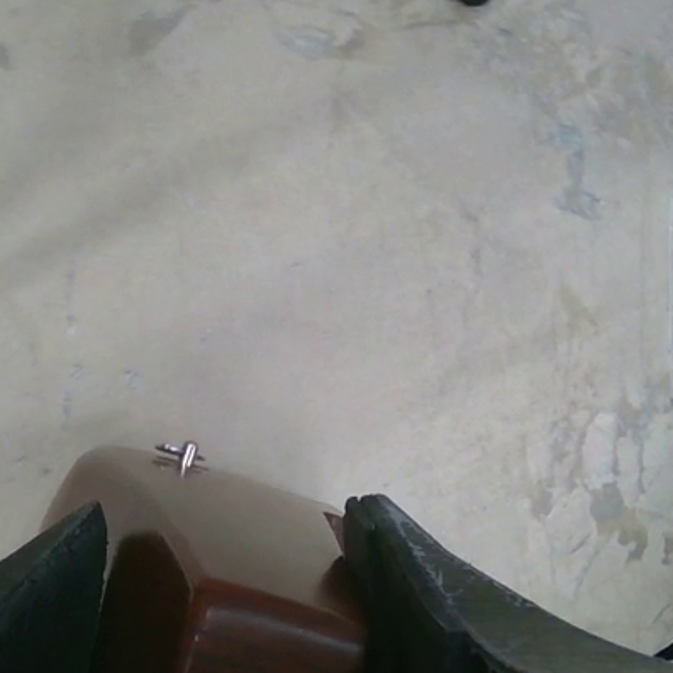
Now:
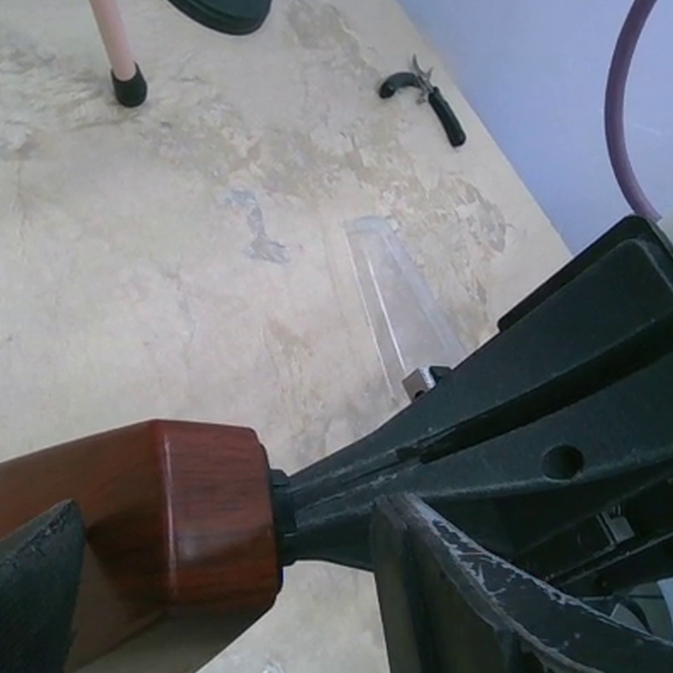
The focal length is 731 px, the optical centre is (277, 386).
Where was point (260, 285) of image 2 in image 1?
[561, 243]
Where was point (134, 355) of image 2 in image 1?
[414, 302]
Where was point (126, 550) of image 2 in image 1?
moved
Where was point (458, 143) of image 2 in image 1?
out of view
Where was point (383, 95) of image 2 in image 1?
out of view
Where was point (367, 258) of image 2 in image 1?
out of view
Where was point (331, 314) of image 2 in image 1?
[630, 289]
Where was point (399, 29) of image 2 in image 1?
out of view
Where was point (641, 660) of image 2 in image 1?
on the gripper
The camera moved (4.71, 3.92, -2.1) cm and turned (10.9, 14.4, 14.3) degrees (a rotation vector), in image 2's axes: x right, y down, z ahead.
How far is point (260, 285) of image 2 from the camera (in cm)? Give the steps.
Match in image 1: (561, 243)
Lens distortion: small
With the camera's turn undone = (561, 243) rotated by (-10.9, -14.4, -14.3) degrees = (338, 349)
Shift in x = 338 - 260 = 78 px
Pixels from centre = 338 - 277 = 61 px
Depth = (focal length * move right - pixels from centre * move ahead) / shift = (731 * 4.71 - 61 * (-2.1)) / 78 = (3443.01 - (-128.1)) / 78 = 3571.11 / 78 = 45.8 cm
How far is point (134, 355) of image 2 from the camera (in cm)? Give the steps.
Match in image 1: (414, 302)
Lens distortion: small
With the camera's turn undone = (414, 302) rotated by (-10.9, -14.4, -14.3) degrees = (222, 433)
Shift in x = 222 - 134 = 88 px
Pixels from centre = 222 - 277 = -55 px
Depth = (focal length * move right - pixels from centre * move ahead) / shift = (731 * 4.71 - (-55) * (-2.1)) / 88 = (3443.01 - 115.5) / 88 = 3327.51 / 88 = 37.8 cm
